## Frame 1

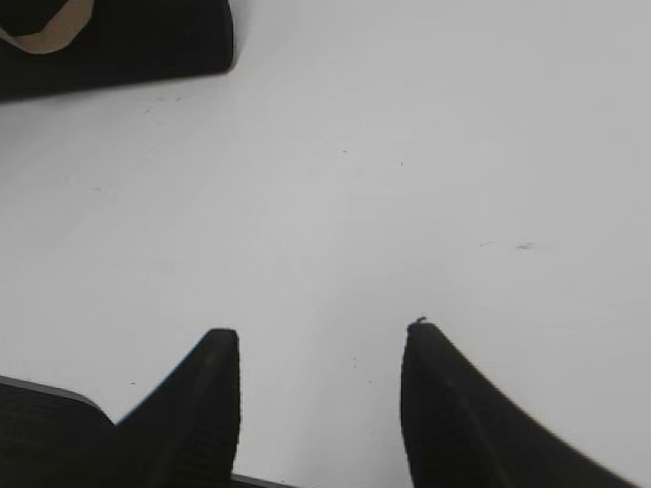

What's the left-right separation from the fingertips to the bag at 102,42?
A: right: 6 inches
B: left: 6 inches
B: left: 6 inches
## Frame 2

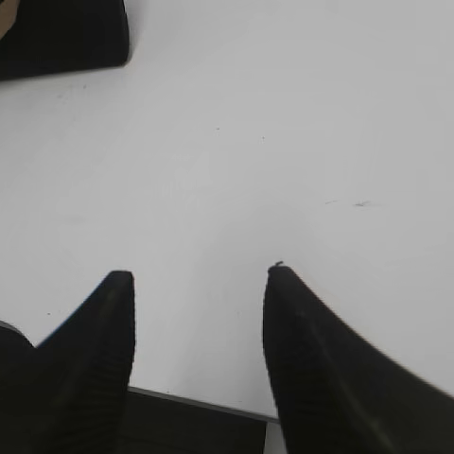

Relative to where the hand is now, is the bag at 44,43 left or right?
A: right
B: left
B: left
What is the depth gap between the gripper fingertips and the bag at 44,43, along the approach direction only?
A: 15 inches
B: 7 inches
A: 15 inches
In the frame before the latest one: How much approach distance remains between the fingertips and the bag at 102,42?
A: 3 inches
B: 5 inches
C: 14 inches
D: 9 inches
C: 14 inches
